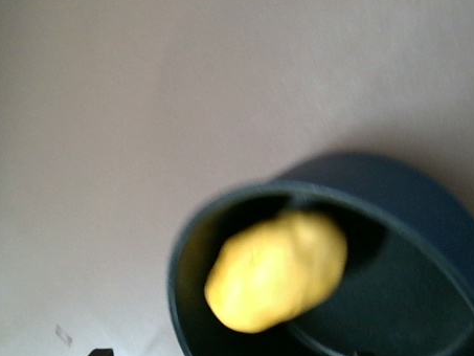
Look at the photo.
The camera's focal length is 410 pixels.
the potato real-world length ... 86 millimetres
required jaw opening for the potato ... 56 millimetres
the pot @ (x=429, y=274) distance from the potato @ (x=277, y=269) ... 91 millimetres
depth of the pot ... 233 millimetres
